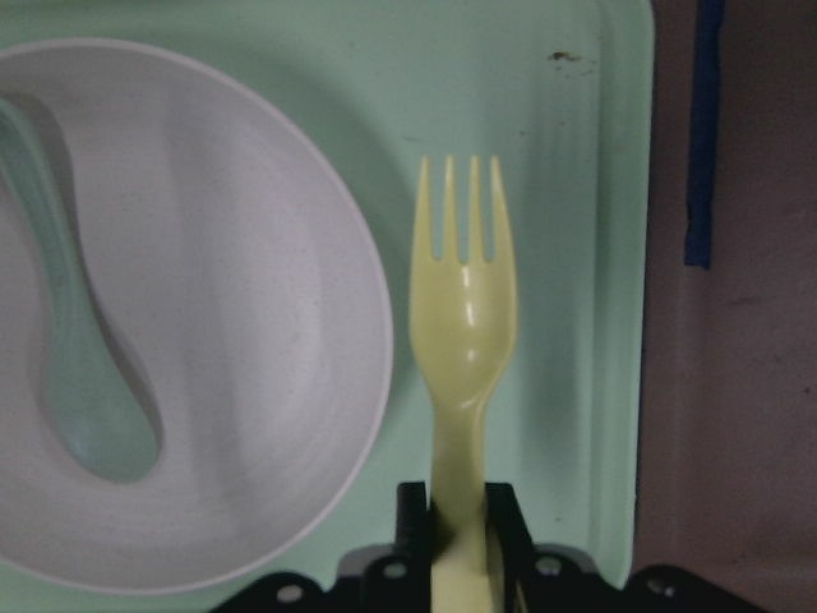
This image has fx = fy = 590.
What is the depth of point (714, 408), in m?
0.239
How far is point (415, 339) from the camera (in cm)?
16.1
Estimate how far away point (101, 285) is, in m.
0.224
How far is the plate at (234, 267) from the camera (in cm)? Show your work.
Actual span: about 19.5 cm
Opposite edges: (195, 60), (195, 586)
Apparent span = 586 - 60 = 526 px
Distance from the camera = focal length * actual span / apparent span = 590 * 19.5 / 526 = 21.9 cm
